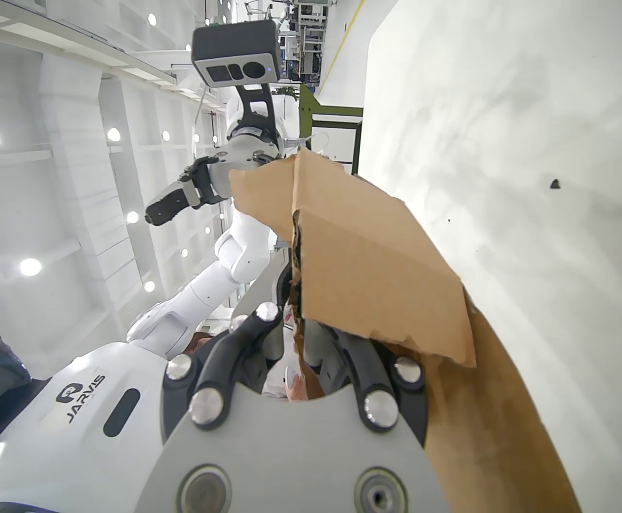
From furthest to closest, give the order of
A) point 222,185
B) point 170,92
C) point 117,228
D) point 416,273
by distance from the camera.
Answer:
point 170,92 → point 117,228 → point 222,185 → point 416,273

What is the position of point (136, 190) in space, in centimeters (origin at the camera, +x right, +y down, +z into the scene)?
(-320.8, -101.5, 413.4)

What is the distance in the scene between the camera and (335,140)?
3.218 feet

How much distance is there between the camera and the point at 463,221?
0.255 metres

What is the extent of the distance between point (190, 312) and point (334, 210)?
560 millimetres

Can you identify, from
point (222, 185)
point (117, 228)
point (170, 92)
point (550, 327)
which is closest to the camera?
point (550, 327)

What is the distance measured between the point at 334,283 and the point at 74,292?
16.577ft

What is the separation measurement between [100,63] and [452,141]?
5.253 metres

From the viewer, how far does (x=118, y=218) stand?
12.814ft

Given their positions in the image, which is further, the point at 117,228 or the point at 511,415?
the point at 117,228

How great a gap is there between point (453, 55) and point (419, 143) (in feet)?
0.359

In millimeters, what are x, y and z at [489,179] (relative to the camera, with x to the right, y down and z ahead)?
(176, -64, 217)

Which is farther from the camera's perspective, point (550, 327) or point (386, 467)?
point (550, 327)

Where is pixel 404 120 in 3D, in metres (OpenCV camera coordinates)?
(0.156, -0.205, 0.371)

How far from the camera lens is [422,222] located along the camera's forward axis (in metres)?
0.337

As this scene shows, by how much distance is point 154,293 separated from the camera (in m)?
4.641

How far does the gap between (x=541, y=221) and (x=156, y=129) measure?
19.199ft

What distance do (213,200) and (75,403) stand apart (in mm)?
346

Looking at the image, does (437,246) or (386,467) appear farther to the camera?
(437,246)

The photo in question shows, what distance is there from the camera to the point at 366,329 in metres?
0.075

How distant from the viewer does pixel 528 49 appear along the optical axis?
16.3 centimetres

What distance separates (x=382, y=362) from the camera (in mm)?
73

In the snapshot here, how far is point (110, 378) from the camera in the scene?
0.322 meters
